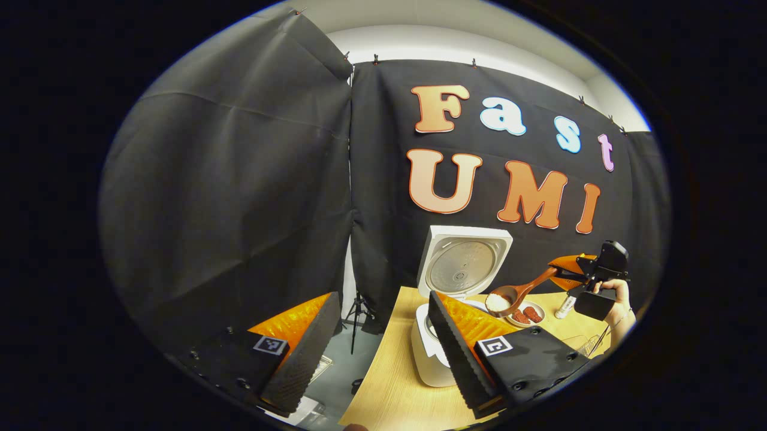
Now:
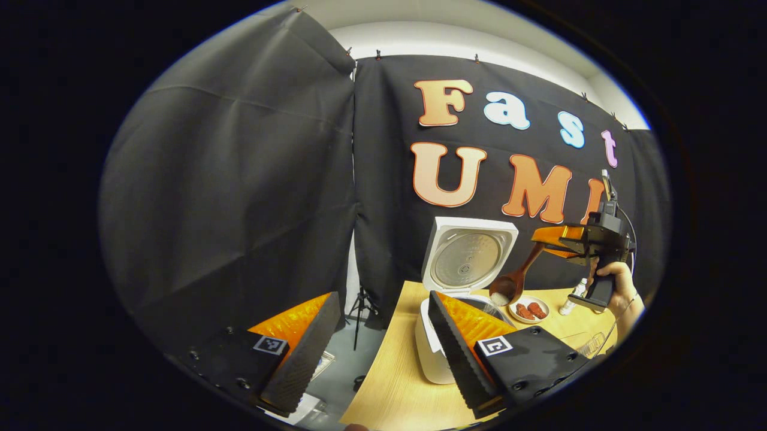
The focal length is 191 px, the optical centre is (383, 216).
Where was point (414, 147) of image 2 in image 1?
[411, 154]
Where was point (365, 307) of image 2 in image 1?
[362, 312]
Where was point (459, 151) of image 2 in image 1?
[455, 157]
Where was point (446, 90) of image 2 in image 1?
[442, 95]
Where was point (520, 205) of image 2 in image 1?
[515, 211]
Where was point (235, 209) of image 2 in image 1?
[233, 217]
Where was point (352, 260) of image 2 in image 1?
[349, 266]
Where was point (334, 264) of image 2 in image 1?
[330, 270]
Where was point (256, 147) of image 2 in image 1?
[254, 155]
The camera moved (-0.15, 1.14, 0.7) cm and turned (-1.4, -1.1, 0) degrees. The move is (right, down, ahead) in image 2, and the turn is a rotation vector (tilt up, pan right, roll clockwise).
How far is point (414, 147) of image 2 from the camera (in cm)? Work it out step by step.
Match in image 1: (411, 154)
Lens distortion: too large to triangulate
Depth ≈ 80.1 cm
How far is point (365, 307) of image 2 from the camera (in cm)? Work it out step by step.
Match in image 1: (362, 312)
Lens distortion: too large to triangulate
Depth ≈ 114.5 cm
